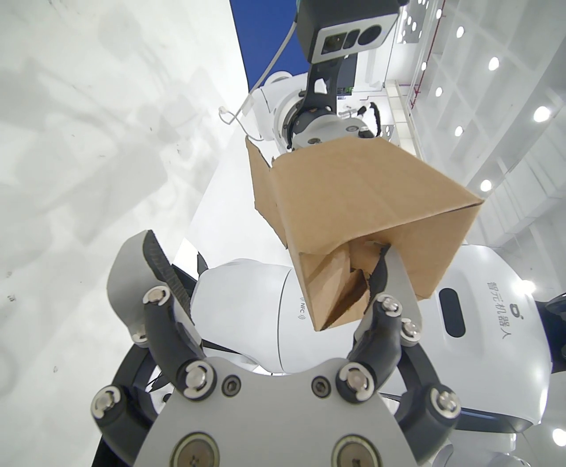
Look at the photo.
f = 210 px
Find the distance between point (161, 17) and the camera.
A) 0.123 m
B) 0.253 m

B

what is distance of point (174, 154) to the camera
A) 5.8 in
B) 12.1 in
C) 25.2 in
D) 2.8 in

B

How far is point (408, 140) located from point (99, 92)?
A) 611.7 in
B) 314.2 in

B

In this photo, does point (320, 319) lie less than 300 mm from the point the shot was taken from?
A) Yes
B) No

A

